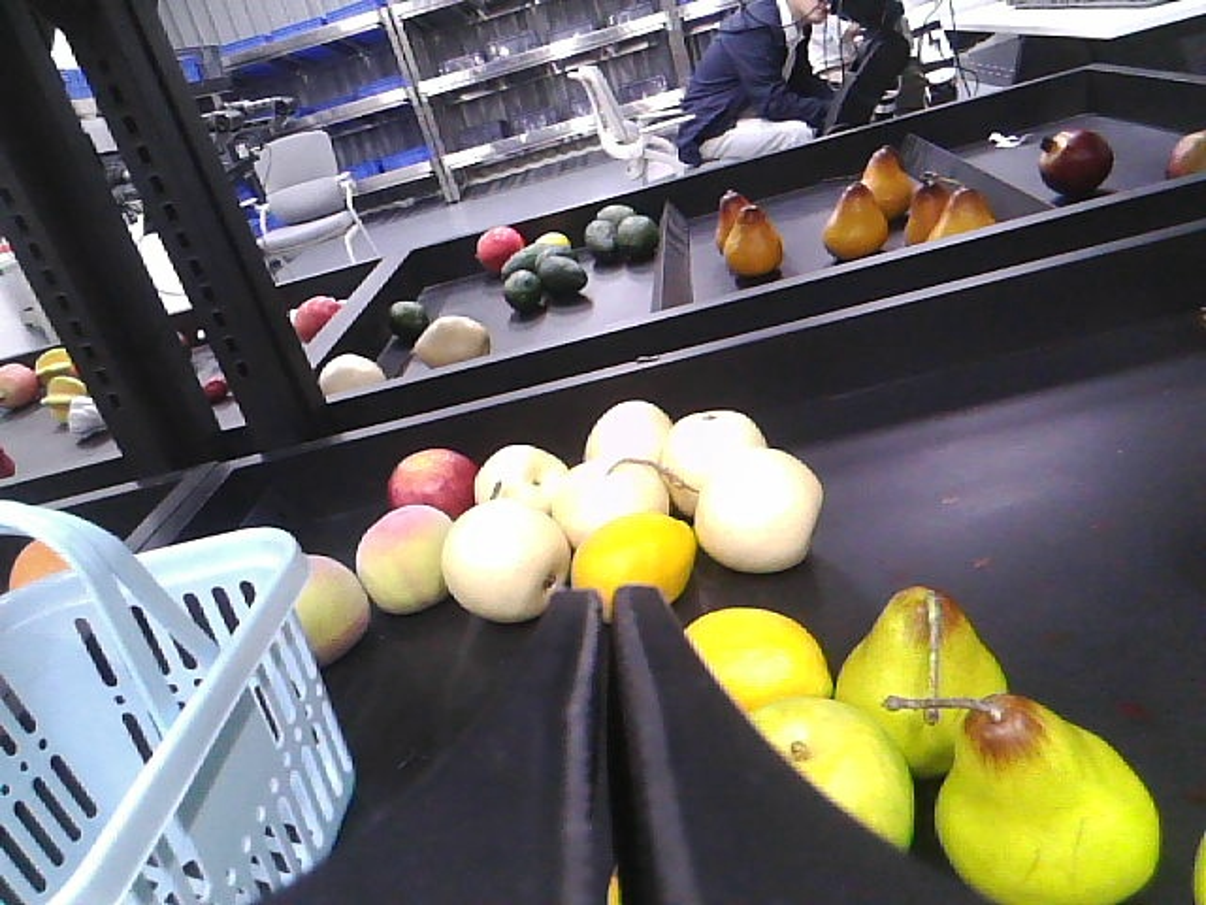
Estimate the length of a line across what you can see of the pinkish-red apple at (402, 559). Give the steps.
Real span: about 7.9 cm
Edge pixels: (399, 613), (405, 506)
Span in the image = sqrt((405 - 399)^2 + (613 - 506)^2) = 107 px
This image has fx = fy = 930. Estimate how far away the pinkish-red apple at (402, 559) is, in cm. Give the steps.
Depth = focal length * real span / span in the image = 930 * 7.9 / 107 = 68.7 cm
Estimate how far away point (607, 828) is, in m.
0.12
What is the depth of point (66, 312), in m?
0.85
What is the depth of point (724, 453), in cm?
65.4
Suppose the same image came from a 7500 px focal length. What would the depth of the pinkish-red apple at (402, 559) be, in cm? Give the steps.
Depth = focal length * real span / span in the image = 7500 * 7.9 / 107 = 553.7 cm
